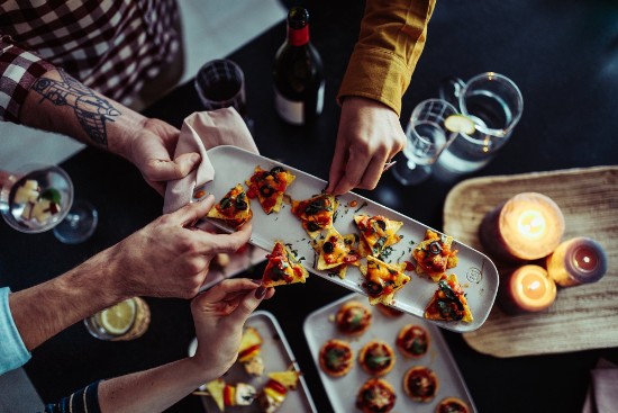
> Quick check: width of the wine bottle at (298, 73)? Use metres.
0.073 metres
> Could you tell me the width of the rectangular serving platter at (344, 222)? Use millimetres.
117 millimetres
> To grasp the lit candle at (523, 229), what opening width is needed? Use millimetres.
90 millimetres
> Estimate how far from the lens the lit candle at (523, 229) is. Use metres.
0.924 metres
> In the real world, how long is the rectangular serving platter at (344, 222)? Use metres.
0.416 metres
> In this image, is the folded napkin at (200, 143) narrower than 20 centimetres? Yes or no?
yes
